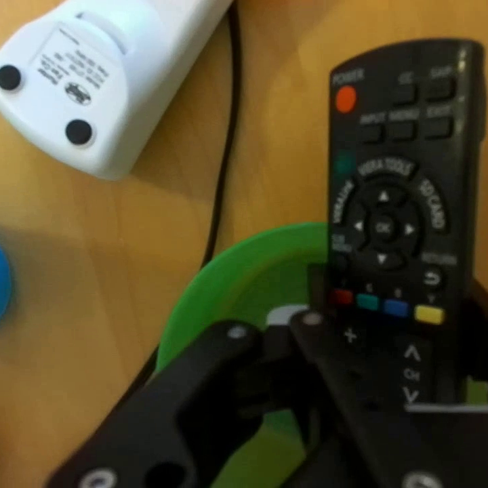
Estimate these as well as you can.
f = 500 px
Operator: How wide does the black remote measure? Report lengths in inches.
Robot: 1.7
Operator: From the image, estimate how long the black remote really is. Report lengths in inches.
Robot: 3.0
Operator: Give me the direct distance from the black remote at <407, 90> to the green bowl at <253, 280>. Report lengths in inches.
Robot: 4.5
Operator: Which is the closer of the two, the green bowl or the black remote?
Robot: black remote
